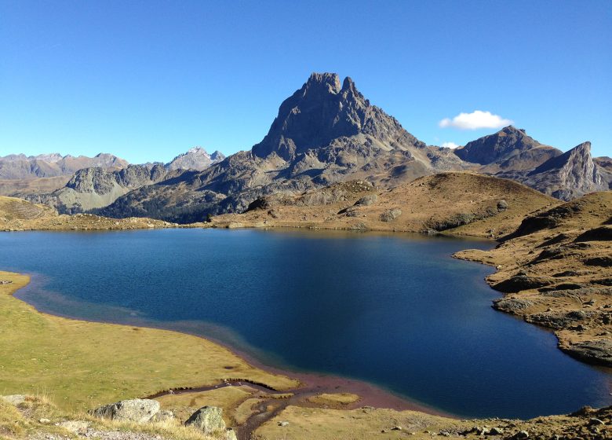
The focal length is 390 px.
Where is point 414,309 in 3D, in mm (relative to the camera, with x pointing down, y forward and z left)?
(16074, 69625, -19614)

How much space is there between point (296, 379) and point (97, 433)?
24423 millimetres

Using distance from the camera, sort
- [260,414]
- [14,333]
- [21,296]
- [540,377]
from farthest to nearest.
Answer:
1. [21,296]
2. [14,333]
3. [540,377]
4. [260,414]

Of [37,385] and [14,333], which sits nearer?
[37,385]

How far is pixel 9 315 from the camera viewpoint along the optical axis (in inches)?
2328

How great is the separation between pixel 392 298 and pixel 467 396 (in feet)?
125

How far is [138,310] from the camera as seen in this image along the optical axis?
68625 millimetres

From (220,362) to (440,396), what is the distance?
25356 mm

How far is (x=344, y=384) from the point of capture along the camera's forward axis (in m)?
42.1

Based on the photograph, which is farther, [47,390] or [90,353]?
[90,353]

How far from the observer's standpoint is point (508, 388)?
133 ft

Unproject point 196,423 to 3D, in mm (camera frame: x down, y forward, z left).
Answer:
(14457, 27391, 7772)

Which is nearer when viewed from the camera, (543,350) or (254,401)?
(254,401)

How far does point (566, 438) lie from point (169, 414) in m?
27.8

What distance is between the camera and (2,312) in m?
60.0

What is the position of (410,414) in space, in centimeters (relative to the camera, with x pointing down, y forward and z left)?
(1754, 3484, -946)

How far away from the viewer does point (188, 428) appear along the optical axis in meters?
25.7

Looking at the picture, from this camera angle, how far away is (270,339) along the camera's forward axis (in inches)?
2158

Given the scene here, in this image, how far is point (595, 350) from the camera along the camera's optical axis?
49.0 metres

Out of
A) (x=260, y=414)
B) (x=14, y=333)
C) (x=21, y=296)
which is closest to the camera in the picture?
(x=260, y=414)

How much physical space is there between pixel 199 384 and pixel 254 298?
34.0 metres

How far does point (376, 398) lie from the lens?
39219 millimetres

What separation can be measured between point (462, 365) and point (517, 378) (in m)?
5.77
